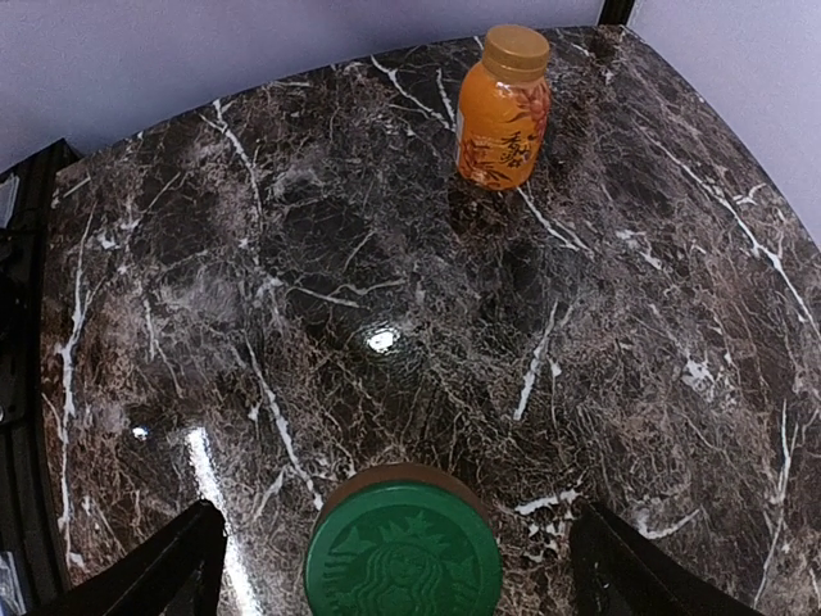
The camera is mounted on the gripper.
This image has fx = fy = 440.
Operator: How far away along the pointing direction is the tan-gold cap at (517, 51) from the gripper fingertips?
Options: 0.04 metres | 0.20 metres | 0.09 metres
Robot: 0.20 metres
Operator: The bottle at (506, 93) — how far ahead of the fingertips along the approach axis?
Options: 0.08 metres | 0.13 metres | 0.05 metres | 0.21 metres
Robot: 0.21 metres
Operator: Would you say the end effector should go up or down, in its camera view, to point directly at the bottle at (506, 93)?
Options: up | down
Robot: up
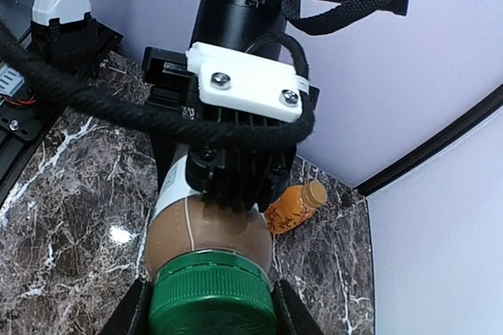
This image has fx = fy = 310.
Operator: Would you say the end effector should go up or down, in its camera view, to point directly at the bottle at (208, 250)?
Options: up | down
Robot: up
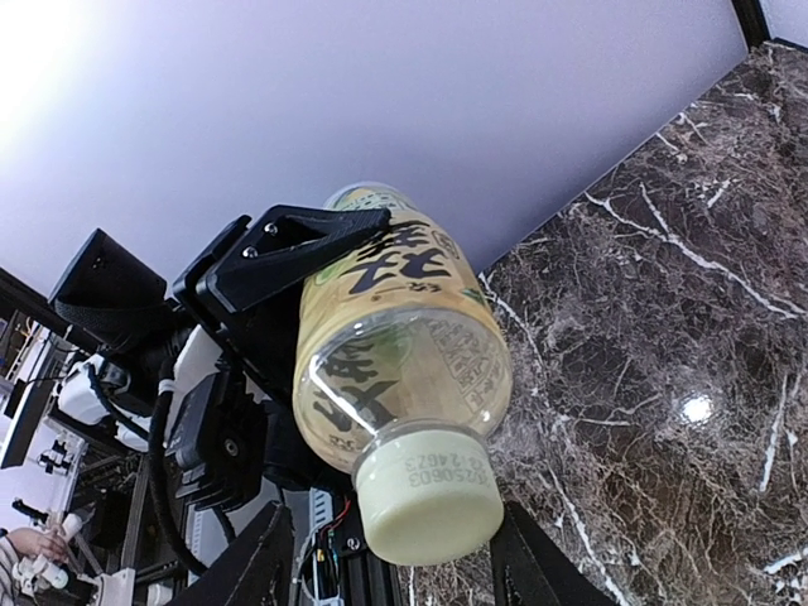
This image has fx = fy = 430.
Operator: Would you say the end effector should go up or down, in its camera view, to point directly at the pale yellow cap at (431, 504)?
Options: down | up
Robot: up
